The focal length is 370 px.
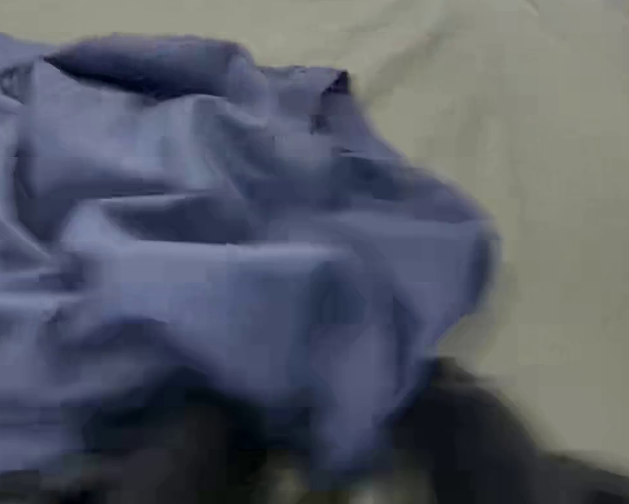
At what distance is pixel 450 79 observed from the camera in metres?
0.213

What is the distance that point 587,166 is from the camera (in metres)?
0.173

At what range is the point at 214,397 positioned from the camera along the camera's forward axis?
8.8 centimetres

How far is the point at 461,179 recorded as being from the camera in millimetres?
160

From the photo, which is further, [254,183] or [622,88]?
[622,88]

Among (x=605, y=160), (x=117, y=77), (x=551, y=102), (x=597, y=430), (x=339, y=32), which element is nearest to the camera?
(x=597, y=430)

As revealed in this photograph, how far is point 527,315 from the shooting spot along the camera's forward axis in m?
0.123

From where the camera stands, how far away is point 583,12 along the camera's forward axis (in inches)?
16.02

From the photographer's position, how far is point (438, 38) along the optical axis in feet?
0.821

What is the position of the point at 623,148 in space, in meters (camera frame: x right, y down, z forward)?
(0.213, -0.064, 0.188)

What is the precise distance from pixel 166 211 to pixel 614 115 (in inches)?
12.38

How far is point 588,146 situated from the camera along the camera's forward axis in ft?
0.606

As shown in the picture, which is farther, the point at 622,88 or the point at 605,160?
the point at 622,88

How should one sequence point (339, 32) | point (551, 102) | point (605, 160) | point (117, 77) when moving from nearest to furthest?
1. point (117, 77)
2. point (605, 160)
3. point (551, 102)
4. point (339, 32)

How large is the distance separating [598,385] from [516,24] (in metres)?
0.365

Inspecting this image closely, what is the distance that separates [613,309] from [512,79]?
0.604 feet

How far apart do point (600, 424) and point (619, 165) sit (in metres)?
0.169

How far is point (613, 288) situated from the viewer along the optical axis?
128mm

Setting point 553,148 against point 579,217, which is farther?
point 553,148

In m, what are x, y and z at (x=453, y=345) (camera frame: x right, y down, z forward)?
(0.038, 0.027, 0.097)

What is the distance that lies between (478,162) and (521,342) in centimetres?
9.4

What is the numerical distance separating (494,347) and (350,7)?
296mm

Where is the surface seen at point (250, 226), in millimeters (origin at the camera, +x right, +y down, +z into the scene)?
(-19, -7, 109)
